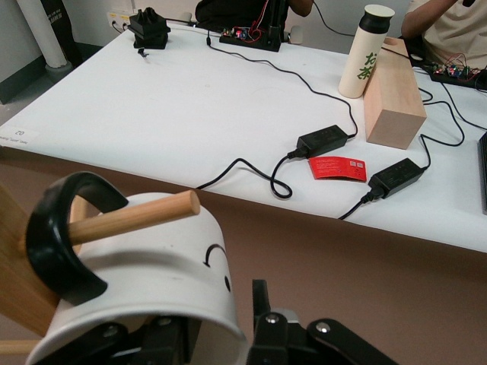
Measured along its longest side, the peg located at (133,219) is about five centimetres.
